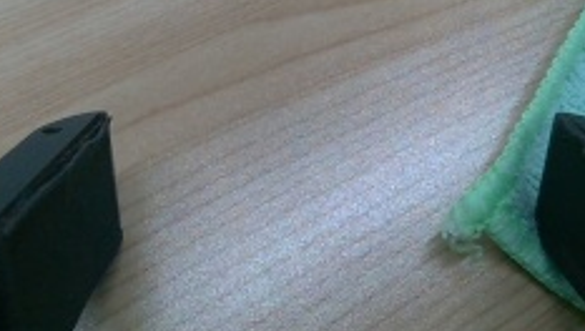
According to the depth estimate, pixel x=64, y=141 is 8 centimeters from the camera.
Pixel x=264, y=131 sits 11 centimeters from the camera.
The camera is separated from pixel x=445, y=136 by 11 centimeters.
